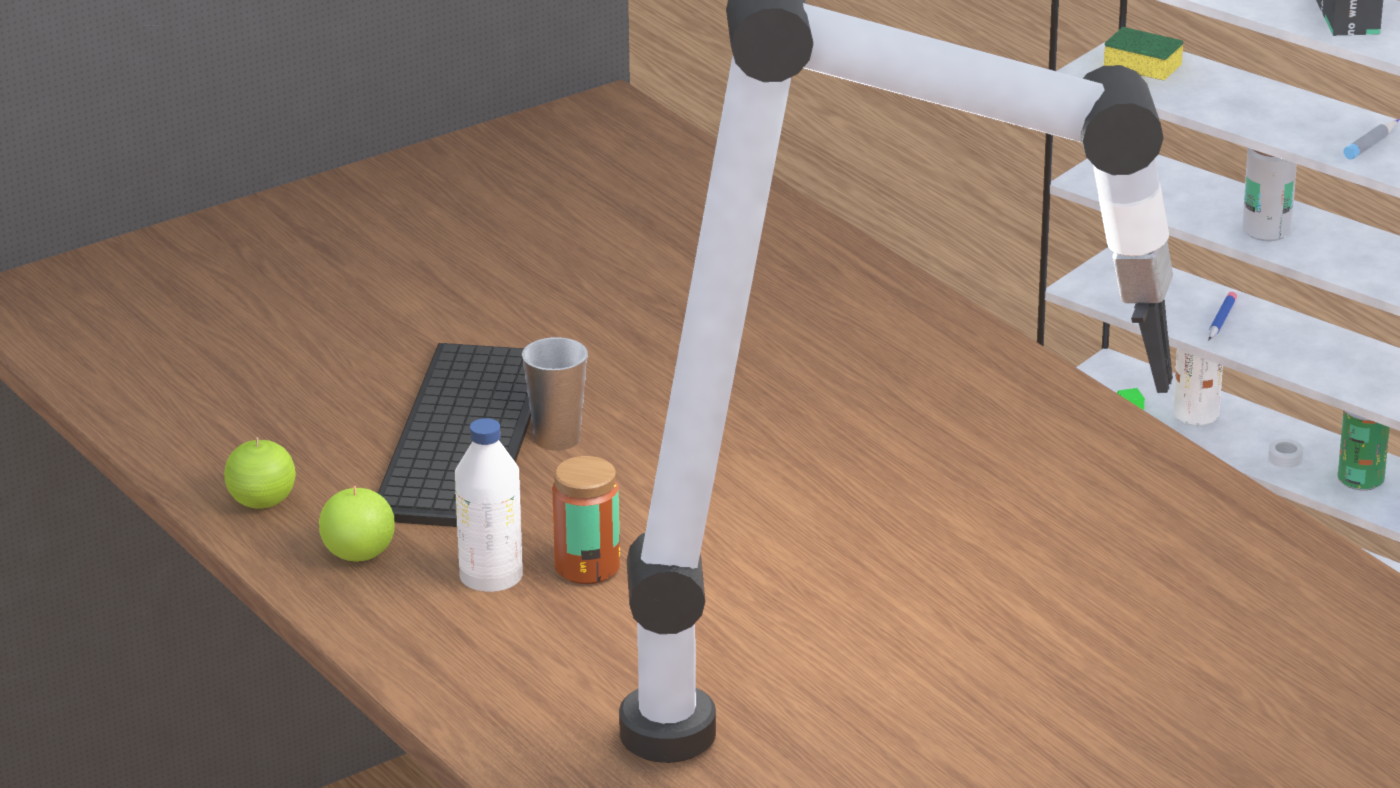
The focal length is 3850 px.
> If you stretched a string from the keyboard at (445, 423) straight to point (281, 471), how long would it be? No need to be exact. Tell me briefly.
Around 0.2 metres.
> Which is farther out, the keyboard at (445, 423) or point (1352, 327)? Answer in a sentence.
Point (1352, 327) is the more distant one.
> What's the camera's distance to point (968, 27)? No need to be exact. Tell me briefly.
Close to 7.2 metres.
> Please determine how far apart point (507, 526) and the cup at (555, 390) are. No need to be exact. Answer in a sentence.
That's roughly 0.3 metres.
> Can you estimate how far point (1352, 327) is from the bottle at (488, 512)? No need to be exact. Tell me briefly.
Straight line: 2.7 metres.
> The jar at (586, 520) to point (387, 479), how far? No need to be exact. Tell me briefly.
About 0.3 metres apart.
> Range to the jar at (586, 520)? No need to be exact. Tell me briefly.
Maybe 3.9 metres.
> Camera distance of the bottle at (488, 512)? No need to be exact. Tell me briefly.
Roughly 3.9 metres.
